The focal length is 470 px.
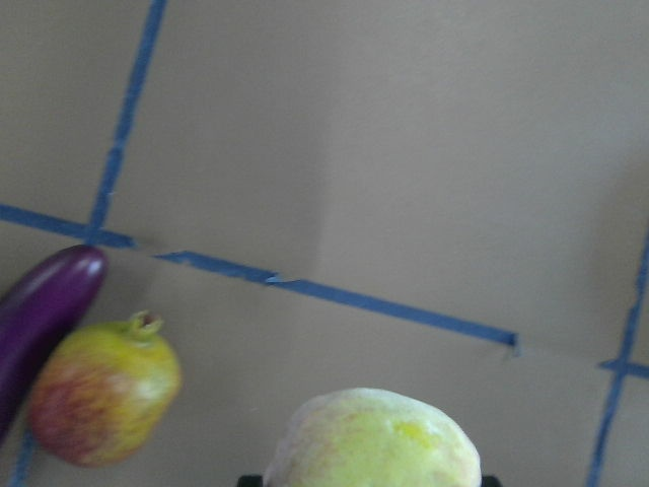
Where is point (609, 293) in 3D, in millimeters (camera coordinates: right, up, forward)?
(217, -39, 357)

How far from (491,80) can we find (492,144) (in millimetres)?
47

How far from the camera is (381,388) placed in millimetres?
332

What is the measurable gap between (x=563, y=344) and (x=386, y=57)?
24.9 cm

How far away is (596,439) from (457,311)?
5.82 inches

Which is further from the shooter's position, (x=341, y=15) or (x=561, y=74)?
(x=561, y=74)

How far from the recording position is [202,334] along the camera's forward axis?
0.316m

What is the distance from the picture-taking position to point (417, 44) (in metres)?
0.339

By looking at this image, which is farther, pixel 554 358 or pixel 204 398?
pixel 554 358

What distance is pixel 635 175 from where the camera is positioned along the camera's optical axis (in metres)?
0.361

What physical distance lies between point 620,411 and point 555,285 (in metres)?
0.110

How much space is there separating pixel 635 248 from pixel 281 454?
33.4 centimetres

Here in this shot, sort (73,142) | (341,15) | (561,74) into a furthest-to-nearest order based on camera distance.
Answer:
1. (561,74)
2. (341,15)
3. (73,142)

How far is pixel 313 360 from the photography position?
0.326m

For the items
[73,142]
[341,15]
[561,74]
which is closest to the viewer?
[73,142]

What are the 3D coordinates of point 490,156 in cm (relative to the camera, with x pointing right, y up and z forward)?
(12.1, 6.3, 34.5)

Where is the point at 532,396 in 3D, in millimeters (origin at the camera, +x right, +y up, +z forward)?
(153, -114, 347)

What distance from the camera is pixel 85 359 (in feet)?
0.791

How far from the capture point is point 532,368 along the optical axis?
13.68 inches

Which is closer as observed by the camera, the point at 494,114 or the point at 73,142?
the point at 73,142

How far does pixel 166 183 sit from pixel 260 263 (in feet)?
0.269

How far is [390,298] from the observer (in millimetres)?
334

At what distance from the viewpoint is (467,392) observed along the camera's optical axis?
340mm
